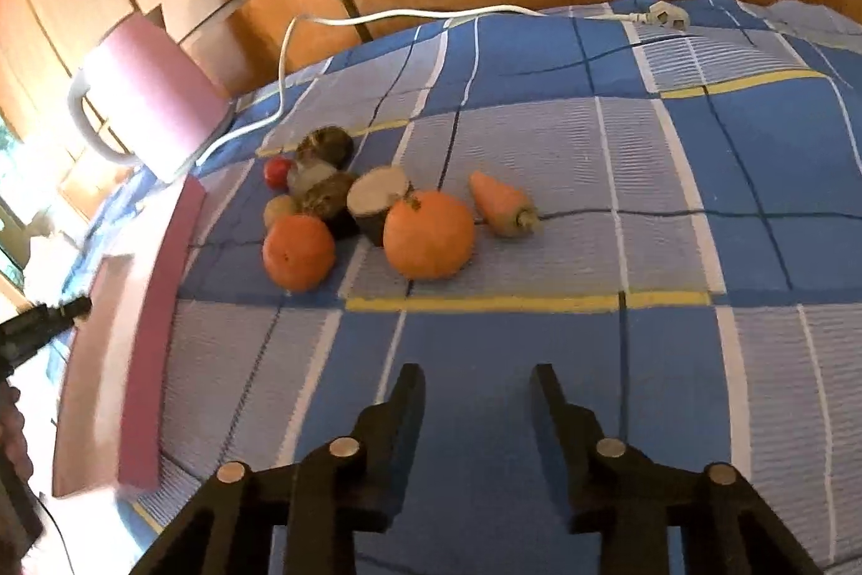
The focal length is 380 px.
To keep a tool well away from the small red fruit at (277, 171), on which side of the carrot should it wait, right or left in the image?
right
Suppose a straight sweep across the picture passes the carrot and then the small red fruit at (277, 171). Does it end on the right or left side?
left
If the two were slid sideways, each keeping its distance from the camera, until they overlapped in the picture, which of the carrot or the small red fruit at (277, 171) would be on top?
the carrot
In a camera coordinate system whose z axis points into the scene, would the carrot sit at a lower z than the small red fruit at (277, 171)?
yes
